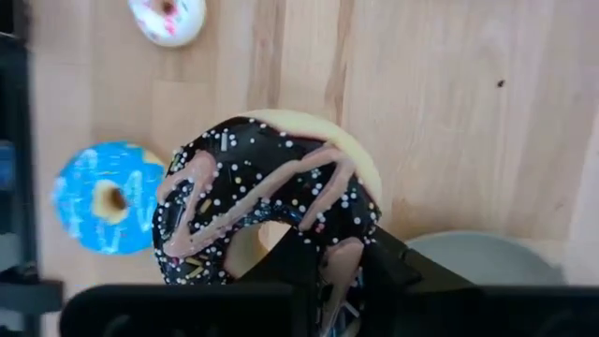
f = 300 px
Depth ordering question: point (341,177) in front of point (314,86) relative to the camera? (yes/no)
Answer:
Yes.
Depth ordering question: point (328,237) in front of point (190,124) relative to the camera? (yes/no)
Answer:
Yes.
Depth ordering question: point (197,241) in front of point (483,154) relative to the camera? (yes/no)
Answer:
Yes.
i need the depth for point (545,170)
(Unit: cm)
Answer:
23.2
Taking depth into account, what's the distance between point (341,177) and point (328,237) (cm)?
Answer:
1.6
I need the actual distance from point (190,124) to point (483,154), not the on-screen one. (Unit: cm)
Answer:
22.4
